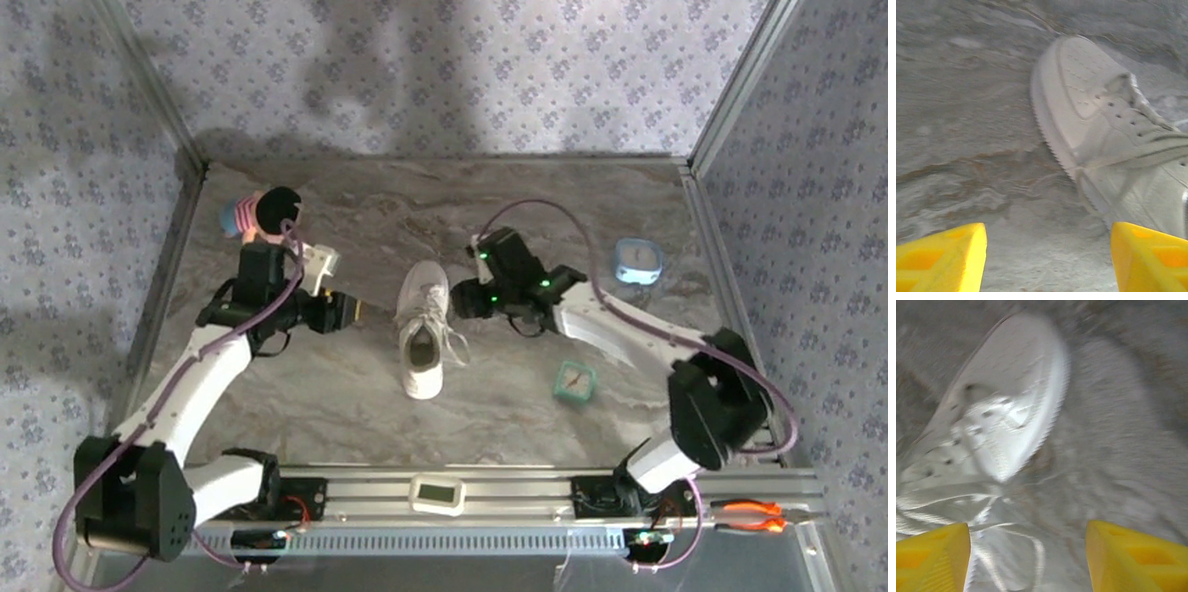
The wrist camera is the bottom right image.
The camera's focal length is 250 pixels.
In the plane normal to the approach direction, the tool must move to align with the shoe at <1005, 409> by 13 mm left and 22 mm up.
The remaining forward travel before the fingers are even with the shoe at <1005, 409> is 84 mm.
